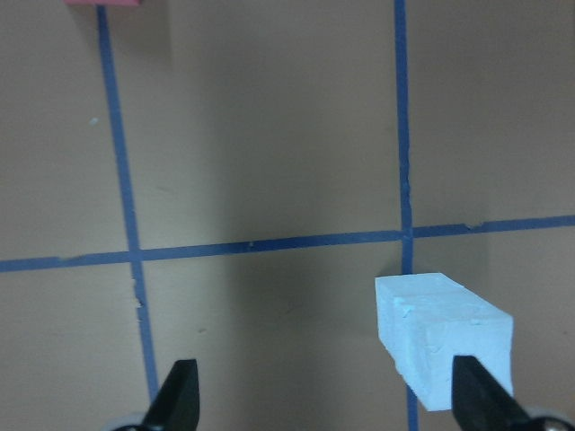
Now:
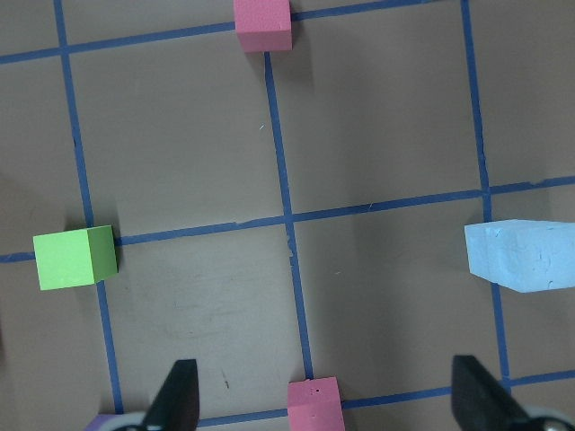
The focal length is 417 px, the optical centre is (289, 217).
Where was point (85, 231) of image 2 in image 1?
out of view
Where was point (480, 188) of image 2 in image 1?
[399, 228]
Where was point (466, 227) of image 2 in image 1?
[377, 281]
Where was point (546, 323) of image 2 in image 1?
hidden
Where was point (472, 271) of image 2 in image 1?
[380, 338]
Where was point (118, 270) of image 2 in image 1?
out of view
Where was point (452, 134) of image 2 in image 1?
[369, 152]
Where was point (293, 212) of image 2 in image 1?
[142, 247]
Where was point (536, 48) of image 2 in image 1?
[494, 40]
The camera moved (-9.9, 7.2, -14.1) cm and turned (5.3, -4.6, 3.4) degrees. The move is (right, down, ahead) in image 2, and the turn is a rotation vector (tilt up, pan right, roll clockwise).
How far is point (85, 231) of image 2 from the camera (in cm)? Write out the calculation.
In image 1: out of view, so can't triangulate
Depth by eye ≈ 44.7 cm
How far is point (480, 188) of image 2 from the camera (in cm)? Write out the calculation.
In image 1: (399, 228)
Lens distortion: small
With the camera's turn undone = (399, 228) rotated by (-5.3, 4.6, -3.4) degrees = (438, 260)
Parallax in y = 260 - 188 = 72 px
Pixels from centre = 260 - 217 = 43 px
Depth = (focal length × move down - pixels from centre × move ahead) / parallax = (417 × 7.2 - 43 × (-14.1)) / 72 = (3002.4 - (-606.3)) / 72 = 3608.7 / 72 = 50.1 cm
